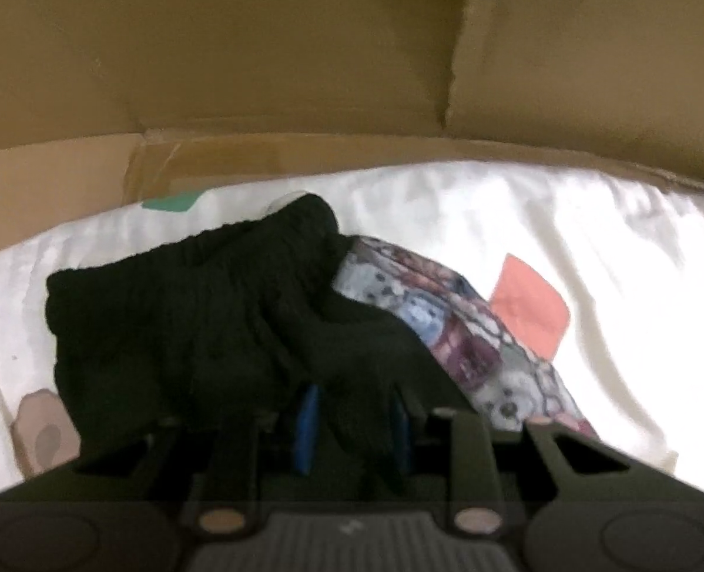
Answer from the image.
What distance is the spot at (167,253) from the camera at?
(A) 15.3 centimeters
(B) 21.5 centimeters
B
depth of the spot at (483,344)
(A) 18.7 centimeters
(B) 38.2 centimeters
A
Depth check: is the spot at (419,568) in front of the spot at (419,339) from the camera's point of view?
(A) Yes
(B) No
A
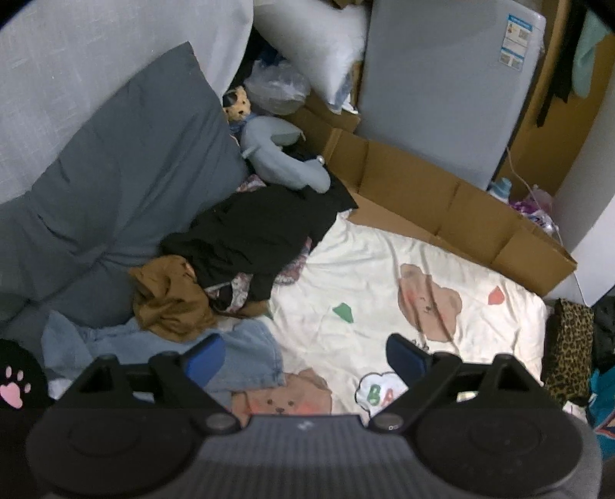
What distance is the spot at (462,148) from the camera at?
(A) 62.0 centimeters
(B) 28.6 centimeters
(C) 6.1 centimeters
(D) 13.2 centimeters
A
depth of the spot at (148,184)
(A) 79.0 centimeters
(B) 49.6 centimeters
B
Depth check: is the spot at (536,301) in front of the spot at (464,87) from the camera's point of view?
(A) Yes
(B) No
B
